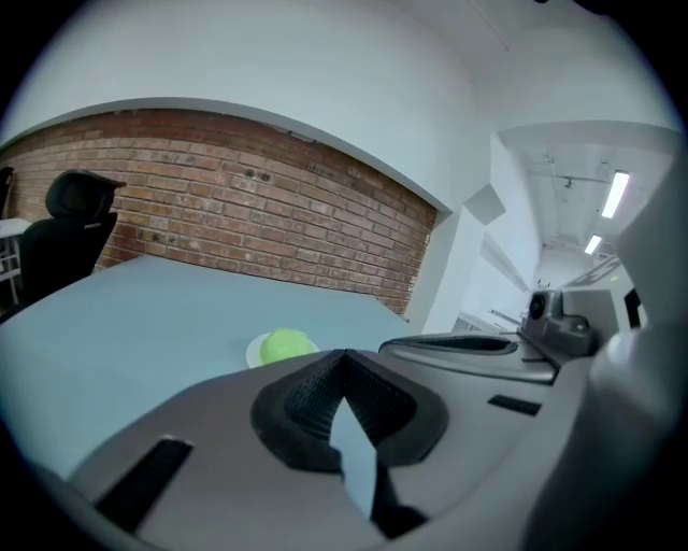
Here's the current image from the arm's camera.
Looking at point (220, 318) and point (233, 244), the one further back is point (233, 244).
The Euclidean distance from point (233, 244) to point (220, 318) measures 394 mm.
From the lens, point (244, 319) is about 366 mm away.
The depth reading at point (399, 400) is 62 mm.
